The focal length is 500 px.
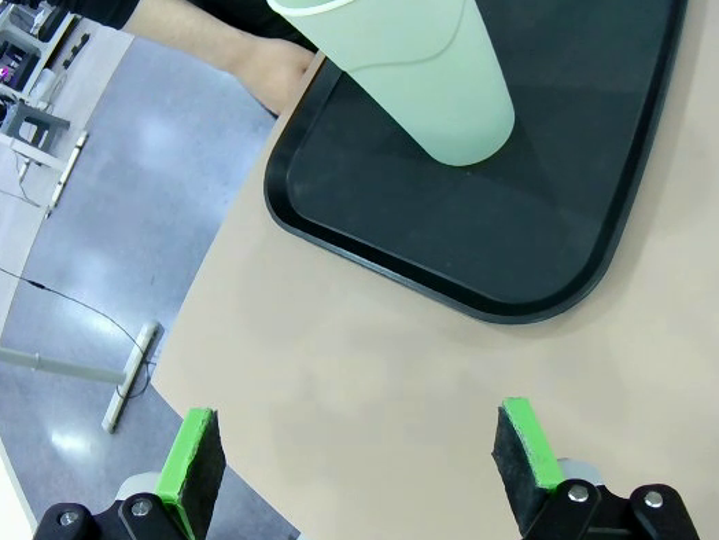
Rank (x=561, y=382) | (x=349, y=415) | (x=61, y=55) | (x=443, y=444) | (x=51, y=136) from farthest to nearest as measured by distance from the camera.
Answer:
1. (x=61, y=55)
2. (x=51, y=136)
3. (x=349, y=415)
4. (x=443, y=444)
5. (x=561, y=382)

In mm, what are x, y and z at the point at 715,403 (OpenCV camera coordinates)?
(180, 67, 200)

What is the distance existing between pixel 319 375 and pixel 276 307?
0.212ft

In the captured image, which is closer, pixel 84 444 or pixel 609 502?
pixel 609 502

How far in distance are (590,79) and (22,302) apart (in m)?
3.152

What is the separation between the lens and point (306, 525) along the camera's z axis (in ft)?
0.959

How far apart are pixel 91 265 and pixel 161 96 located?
0.903 meters

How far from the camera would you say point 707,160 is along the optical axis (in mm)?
233

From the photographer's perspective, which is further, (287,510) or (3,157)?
(3,157)

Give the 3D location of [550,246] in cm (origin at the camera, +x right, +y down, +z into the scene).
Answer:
(10.8, -1.3, 26.7)

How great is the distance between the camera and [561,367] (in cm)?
24.8

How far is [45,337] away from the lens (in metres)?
2.248

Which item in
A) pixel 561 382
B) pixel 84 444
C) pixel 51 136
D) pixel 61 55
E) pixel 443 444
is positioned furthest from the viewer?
pixel 61 55

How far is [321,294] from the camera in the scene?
0.339m

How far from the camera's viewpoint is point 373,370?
0.303m

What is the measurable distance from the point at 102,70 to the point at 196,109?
1428 millimetres

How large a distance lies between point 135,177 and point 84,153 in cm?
75.0

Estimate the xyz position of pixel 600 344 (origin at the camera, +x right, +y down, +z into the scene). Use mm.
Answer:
(128, 39, 241)

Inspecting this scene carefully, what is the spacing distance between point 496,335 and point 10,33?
4233 millimetres

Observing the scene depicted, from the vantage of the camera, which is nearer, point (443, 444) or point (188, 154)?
point (443, 444)

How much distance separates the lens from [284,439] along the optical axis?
12.60 inches

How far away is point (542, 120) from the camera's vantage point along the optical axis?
290mm

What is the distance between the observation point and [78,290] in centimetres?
216.6
